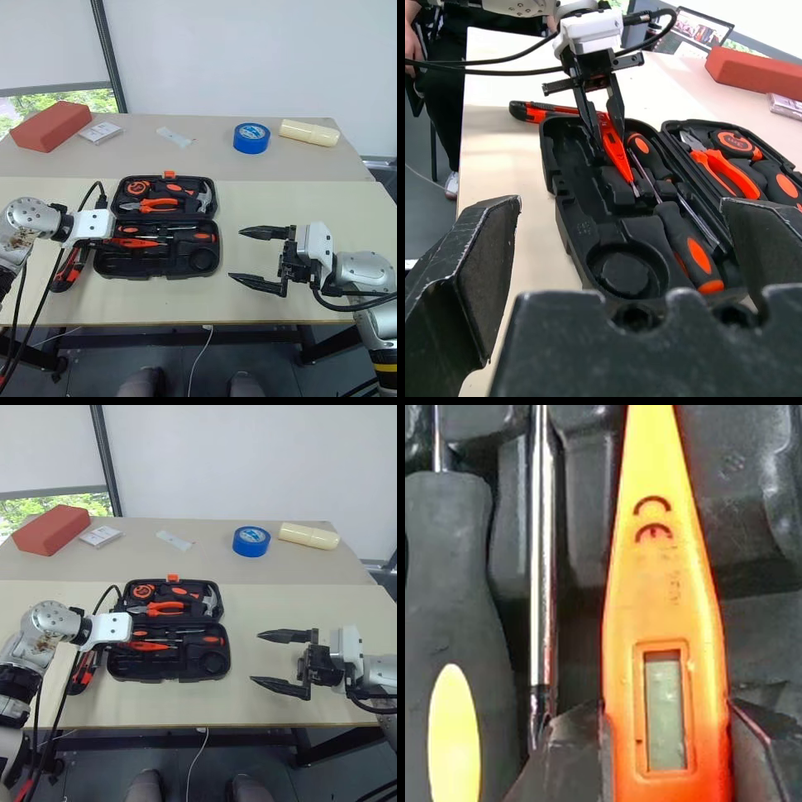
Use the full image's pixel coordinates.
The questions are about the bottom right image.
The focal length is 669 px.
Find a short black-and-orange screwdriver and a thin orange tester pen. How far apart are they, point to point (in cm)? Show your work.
Short black-and-orange screwdriver: pixel (437, 770), depth ≈ 11.0 cm
Thin orange tester pen: pixel (654, 617), depth ≈ 9.5 cm
Offset in the image plane ≈ 4.2 cm
Depth offset = 11.0 − 9.5 = 1.5 cm
Straight-line distance = √(offset in the image plane² + depth offset²) = √(4.2² + 1.5²) = 4.5 cm
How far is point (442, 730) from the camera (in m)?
0.111
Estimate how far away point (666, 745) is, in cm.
8.9
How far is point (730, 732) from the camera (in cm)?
9.2
